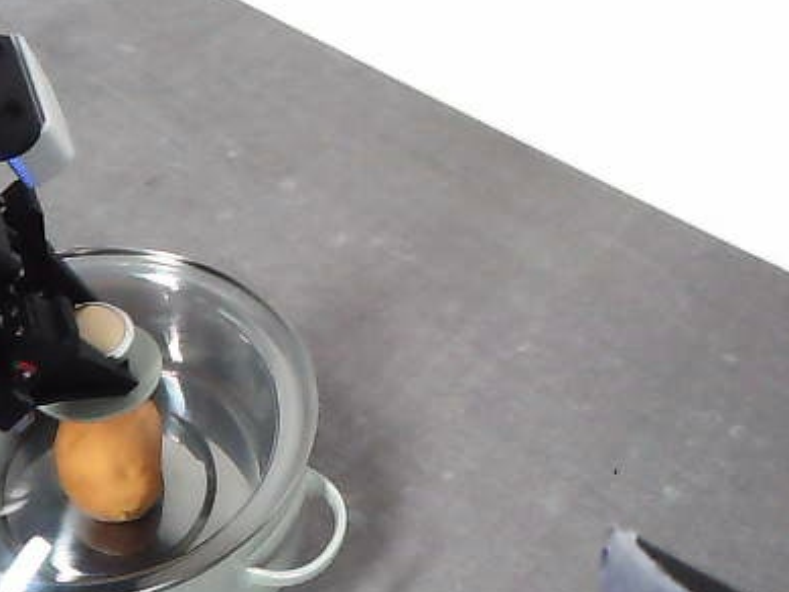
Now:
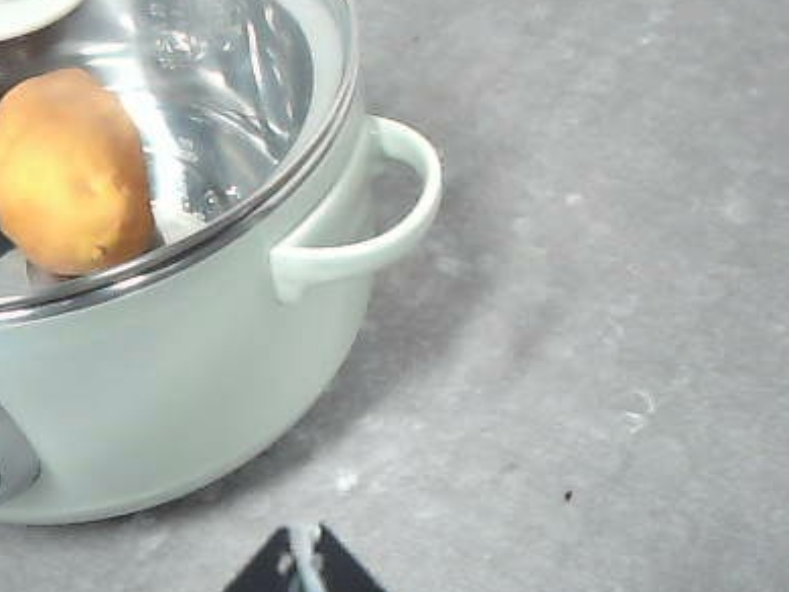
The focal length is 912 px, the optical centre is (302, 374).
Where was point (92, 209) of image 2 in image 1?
[125, 488]
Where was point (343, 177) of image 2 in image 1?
[288, 513]
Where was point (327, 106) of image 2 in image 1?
[282, 473]
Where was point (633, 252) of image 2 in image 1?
[480, 526]
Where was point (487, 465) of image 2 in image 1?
out of view
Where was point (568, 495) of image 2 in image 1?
out of view
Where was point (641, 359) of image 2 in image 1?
out of view
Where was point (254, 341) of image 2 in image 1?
out of view
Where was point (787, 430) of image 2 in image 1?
out of view
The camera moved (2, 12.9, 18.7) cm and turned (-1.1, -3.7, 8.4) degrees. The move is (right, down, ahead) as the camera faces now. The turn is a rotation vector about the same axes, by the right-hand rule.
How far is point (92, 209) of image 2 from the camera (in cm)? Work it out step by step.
In image 1: (125, 488)
Lens distortion: small
Corrected for the turn = (125, 488) rotated by (1.1, 3.7, -8.4) degrees = (203, 489)
Parallax in y = 489 - 209 = 280 px
Pixels from centre = 489 - 374 = 115 px
Depth = (focal length · move down - pixels from centre · move ahead) / parallax = (912 · 12.9 - 115 · 18.7) / 280 = (11764.8 - 2150.5) / 280 = 9614.3 / 280 = 34.3 cm
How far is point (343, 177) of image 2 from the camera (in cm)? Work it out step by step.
In image 1: (288, 513)
Lens distortion: small
Corrected for the turn = (288, 513) rotated by (1.1, 3.7, -8.4) degrees = (366, 492)
Parallax in y = 492 - 177 = 315 px
Pixels from centre = 492 - 374 = 118 px
Depth = (focal length · move down - pixels from centre · move ahead) / parallax = (912 · 12.9 - 118 · 18.7) / 315 = (11764.8 - 2206.6) / 315 = 9558.2 / 315 = 30.3 cm
